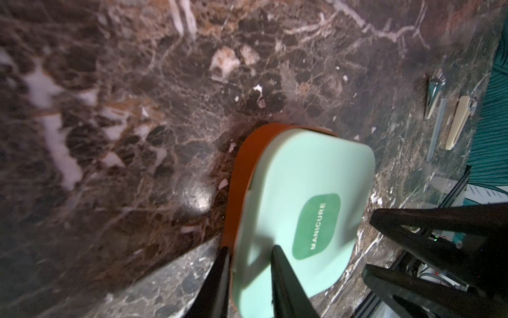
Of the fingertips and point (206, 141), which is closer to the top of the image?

point (206, 141)

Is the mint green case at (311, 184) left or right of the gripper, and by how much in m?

0.034 m right

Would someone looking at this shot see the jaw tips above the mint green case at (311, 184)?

no

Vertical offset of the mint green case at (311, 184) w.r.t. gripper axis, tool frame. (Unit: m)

0.030 m up

